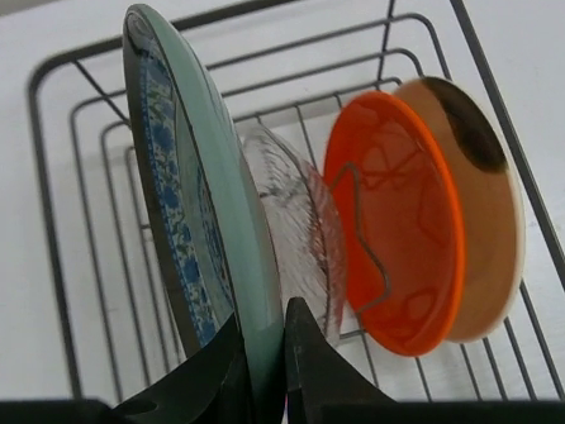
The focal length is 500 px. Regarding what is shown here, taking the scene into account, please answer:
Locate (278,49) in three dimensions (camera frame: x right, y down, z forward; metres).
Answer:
(-0.003, -0.129, 0.411)

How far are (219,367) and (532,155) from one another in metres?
0.35

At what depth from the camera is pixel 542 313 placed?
13.36 inches

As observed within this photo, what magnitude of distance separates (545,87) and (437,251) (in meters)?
0.23

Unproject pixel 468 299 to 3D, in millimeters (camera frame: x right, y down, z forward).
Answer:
(86, 41, 228)

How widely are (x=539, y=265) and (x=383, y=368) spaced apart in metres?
0.13

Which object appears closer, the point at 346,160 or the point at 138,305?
the point at 346,160

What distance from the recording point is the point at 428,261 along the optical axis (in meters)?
0.25

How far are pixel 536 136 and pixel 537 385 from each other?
18.2 cm

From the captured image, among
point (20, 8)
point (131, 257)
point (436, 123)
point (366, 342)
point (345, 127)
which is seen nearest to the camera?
point (436, 123)

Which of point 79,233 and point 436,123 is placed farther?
point 79,233

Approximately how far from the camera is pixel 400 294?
276 mm

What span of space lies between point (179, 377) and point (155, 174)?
144 millimetres

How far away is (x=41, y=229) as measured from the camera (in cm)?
38.4

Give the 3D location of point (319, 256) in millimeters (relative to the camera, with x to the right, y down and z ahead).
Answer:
(19, 23, 255)

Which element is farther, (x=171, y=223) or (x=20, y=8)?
(x=20, y=8)

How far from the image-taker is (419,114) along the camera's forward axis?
0.26 meters

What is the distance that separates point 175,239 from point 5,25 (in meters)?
0.33

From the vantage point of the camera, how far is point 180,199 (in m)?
0.21

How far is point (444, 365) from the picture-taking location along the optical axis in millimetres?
335

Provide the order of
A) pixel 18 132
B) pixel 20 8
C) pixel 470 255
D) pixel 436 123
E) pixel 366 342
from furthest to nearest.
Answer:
pixel 20 8, pixel 18 132, pixel 366 342, pixel 436 123, pixel 470 255

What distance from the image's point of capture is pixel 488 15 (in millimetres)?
406

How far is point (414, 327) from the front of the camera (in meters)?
0.26
